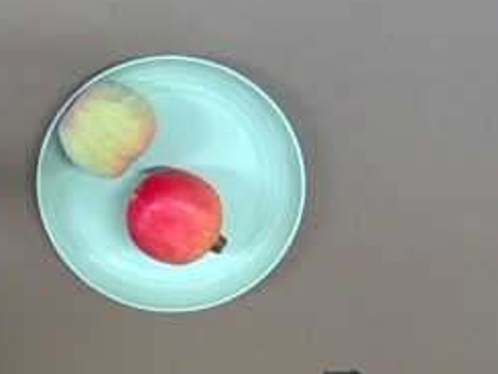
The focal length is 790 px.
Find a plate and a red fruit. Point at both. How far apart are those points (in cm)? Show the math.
Plate: pixel (222, 129), depth: about 66.9 cm
Red fruit: pixel (175, 212), depth: about 61.5 cm
Difference in the image plane: about 7.6 cm
Depth difference = 66.9 - 61.5 = 5.4 cm
Distance = sqrt(difference in the image plane^2 + depth difference^2) = sqrt(7.6^2 + 5.4^2) = 9.3 cm
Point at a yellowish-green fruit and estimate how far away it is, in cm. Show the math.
Pixel: (108, 125)
Edges: (74, 164), (137, 94)
Size in pixels = sqrt((137 - 74)^2 + (164 - 94)^2) = 94 px
Actual size: about 7.4 cm
Distance from the camera = focal length * actual size / size in pixels = 790 * 7.4 / 94 = 62.2 cm
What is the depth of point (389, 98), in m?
0.660
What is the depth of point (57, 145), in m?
0.669
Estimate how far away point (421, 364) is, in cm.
71.1
